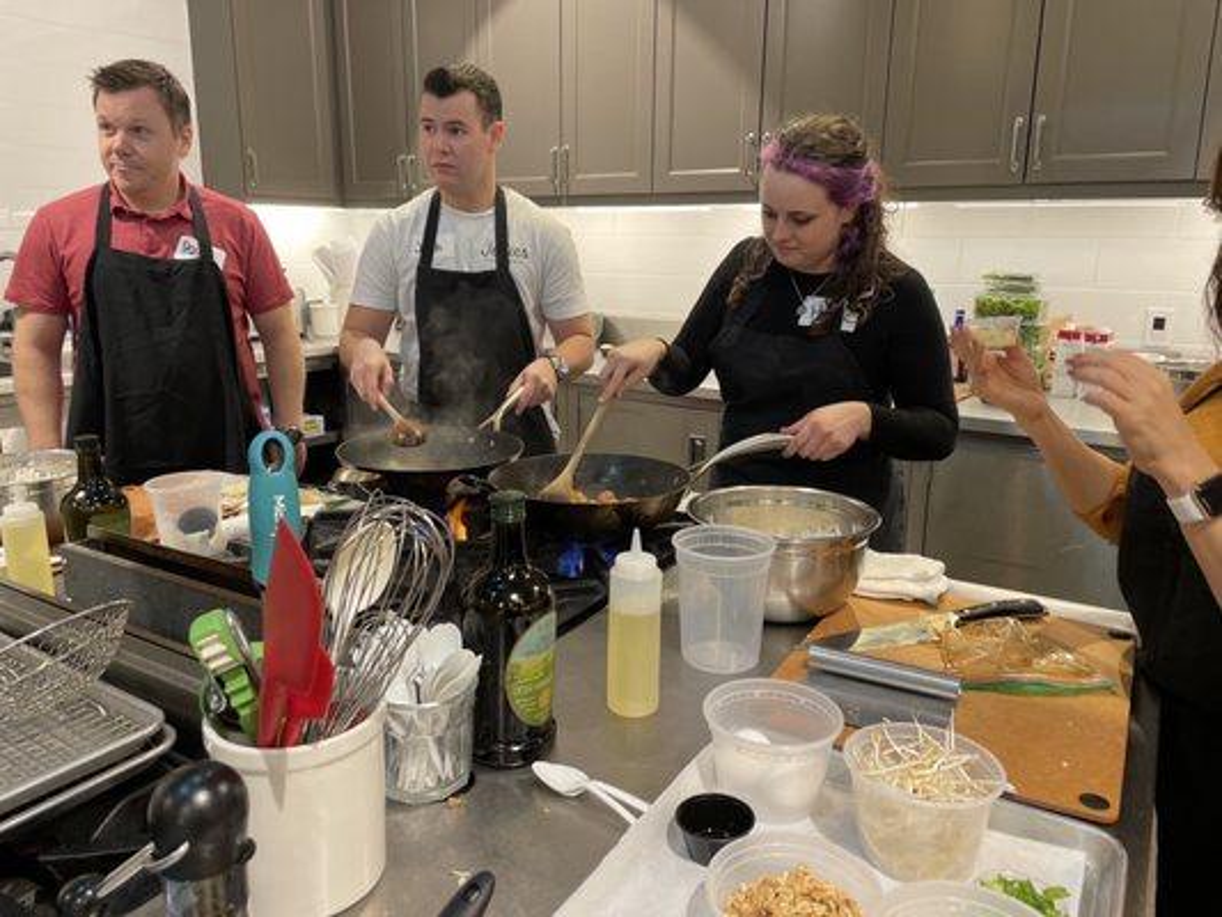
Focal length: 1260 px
How long is the dark glass bottle @ (512, 645), as best you can tell?
close to 29 centimeters

Jaw opening for the red silicone spatula @ (292, 647)?
It measures about 5 centimeters.

Could you tell me whether the stainless steel mixing bowl @ (801, 542) would fit into a gap 10 centimeters wide? Return a boolean.
False

The dark glass bottle @ (512, 645) — how wide is it in reality?
It measures about 9 centimeters.

How long is the knife in reality?
It's 30 centimeters long.

Report the depth value at the knife.
The knife sits about 166 centimeters away.

How far away does the wire whisk @ (379, 601) sit from the point where this was shot?
Around 132 centimeters.

Give me the longest visible dimension of the frying pan @ (620, 477).
47 centimeters end to end.

